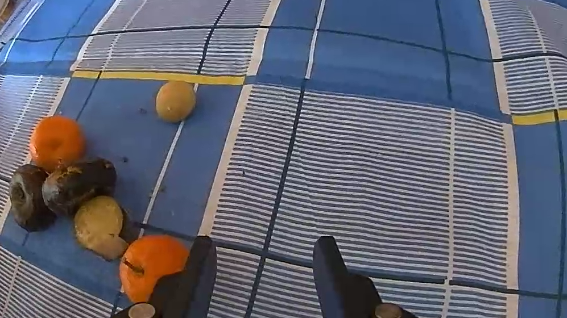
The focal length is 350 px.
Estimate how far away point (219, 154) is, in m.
0.21
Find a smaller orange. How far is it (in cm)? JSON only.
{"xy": [58, 141], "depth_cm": 20.7}
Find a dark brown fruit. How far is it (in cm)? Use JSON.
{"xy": [77, 182], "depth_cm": 17.5}
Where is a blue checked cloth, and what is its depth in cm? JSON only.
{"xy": [503, 133], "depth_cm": 17.9}
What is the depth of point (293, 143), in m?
0.20
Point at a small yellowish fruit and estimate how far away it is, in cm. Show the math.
Position in the image: (174, 100)
Edges: (176, 80), (176, 122)
Size in the image = 122 − 80 = 42 px
Real size ≈ 2.7 cm
Depth = focal length × real size ÷ size in the image = 350 × 2.7 ÷ 42 = 22.5 cm
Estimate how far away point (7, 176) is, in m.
0.24
